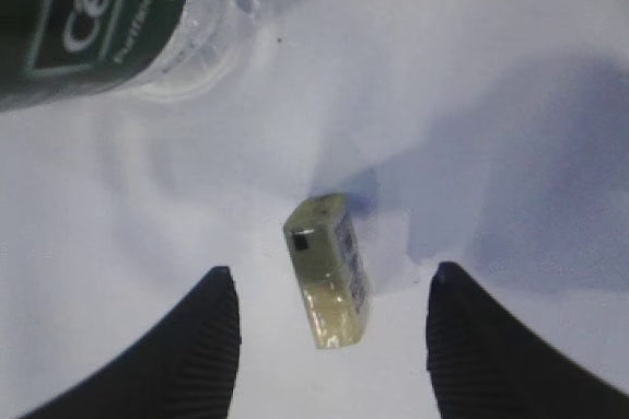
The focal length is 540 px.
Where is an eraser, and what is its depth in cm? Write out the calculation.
Location: (328, 271)
Opposite edges: (311, 198), (347, 345)
Size in pixels = √((347 − 311)² + (345 − 198)²) = 151 px
Actual size ≈ 3.8 cm
Depth = focal length × actual size / size in pixels = 540 × 3.8 / 151 = 13.6 cm
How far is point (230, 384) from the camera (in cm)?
11.0
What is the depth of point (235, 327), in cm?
11.4
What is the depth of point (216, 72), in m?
0.14
